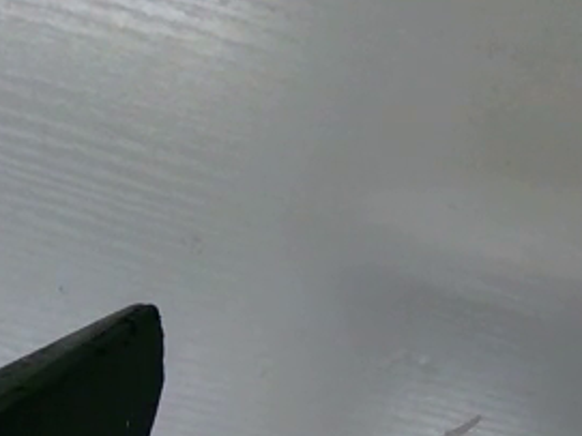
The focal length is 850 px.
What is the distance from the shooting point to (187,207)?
239 mm

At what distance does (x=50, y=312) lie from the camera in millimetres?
249

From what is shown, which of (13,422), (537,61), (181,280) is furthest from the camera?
(181,280)

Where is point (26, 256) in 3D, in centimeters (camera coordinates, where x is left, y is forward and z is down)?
(7.1, 24.7, 1.1)

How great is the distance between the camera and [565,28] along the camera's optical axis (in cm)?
21.6

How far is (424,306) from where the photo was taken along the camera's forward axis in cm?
23.4

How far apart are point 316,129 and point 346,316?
0.053 m

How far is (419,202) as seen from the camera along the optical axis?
0.229m

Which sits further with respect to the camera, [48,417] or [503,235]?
[503,235]

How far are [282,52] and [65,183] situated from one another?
2.73 inches

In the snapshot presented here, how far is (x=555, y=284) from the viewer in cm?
22.8

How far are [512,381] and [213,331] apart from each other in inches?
3.37

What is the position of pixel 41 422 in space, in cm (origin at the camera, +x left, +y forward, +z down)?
(3.1, 11.2, 2.6)

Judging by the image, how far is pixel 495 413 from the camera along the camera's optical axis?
23.6 cm

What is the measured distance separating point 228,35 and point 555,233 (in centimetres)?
10.3

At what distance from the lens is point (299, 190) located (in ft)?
0.766

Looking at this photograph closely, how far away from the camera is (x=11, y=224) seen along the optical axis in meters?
0.246

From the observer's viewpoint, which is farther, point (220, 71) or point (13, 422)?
point (220, 71)

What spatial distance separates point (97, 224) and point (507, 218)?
0.113 m

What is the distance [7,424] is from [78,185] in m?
0.144

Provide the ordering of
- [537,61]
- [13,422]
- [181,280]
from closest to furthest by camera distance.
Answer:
1. [13,422]
2. [537,61]
3. [181,280]

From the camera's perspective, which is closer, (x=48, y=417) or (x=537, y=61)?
(x=48, y=417)

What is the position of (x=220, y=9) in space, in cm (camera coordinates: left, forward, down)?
(1.8, 22.9, -5.5)
